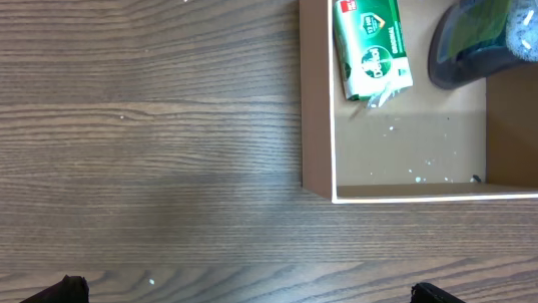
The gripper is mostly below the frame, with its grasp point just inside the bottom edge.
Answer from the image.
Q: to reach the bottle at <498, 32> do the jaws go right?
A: yes
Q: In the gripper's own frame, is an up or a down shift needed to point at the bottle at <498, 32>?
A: up
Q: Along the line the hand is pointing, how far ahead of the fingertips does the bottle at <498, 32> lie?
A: ~18.0 centimeters
